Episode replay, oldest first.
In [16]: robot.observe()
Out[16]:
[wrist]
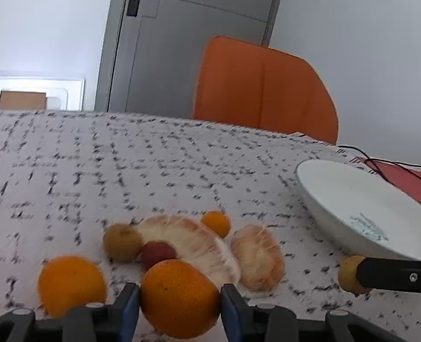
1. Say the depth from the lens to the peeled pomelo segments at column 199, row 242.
9.3 inches
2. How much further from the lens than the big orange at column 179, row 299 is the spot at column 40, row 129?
10.7 inches
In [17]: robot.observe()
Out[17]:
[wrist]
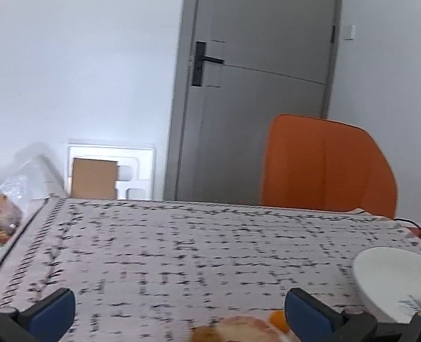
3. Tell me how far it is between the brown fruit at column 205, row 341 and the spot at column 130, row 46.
63.7 inches
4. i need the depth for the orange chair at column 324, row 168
36.6 inches
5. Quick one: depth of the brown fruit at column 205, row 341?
10.0 inches
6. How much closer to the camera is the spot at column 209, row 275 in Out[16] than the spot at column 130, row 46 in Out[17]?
54.9 inches
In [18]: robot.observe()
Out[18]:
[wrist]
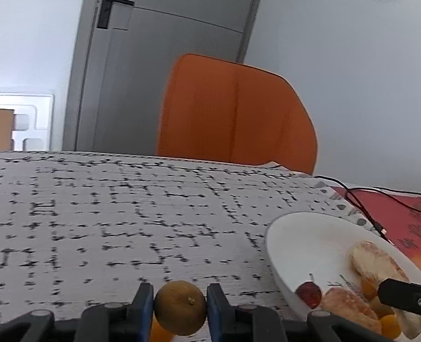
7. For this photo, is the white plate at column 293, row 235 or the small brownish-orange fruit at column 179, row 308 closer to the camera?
the small brownish-orange fruit
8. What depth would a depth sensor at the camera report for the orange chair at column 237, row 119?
33.7 inches
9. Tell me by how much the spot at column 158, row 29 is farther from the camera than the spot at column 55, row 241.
50.5 inches
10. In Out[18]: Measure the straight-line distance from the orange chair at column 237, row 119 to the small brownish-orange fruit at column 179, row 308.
30.0 inches
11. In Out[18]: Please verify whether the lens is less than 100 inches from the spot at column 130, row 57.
yes
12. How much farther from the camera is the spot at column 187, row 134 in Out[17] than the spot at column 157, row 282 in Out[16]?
64.9 inches
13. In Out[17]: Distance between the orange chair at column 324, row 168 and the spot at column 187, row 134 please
38.6 inches
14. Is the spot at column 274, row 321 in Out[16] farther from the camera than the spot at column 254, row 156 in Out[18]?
no
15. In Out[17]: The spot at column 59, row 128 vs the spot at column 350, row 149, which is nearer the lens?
the spot at column 350, row 149
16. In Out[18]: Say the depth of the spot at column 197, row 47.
65.7 inches
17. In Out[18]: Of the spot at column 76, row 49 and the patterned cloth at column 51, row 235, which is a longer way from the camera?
the spot at column 76, row 49
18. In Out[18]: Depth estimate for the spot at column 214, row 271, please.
11.2 inches
